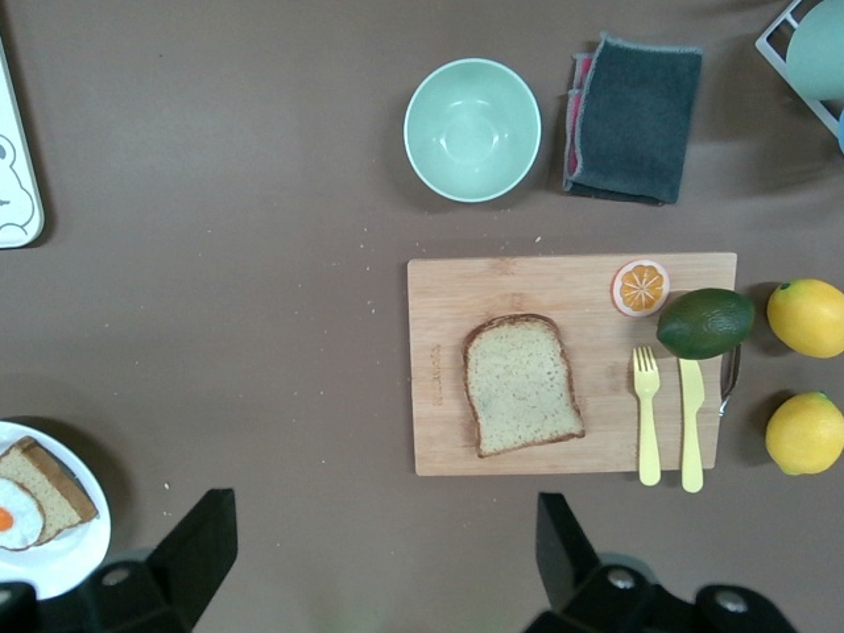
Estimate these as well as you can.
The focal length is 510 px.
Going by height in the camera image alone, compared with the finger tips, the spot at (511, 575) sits lower.
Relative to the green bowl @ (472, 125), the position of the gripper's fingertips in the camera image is lower.
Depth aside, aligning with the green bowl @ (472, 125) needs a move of 2.3 inches right and 8.0 inches up.
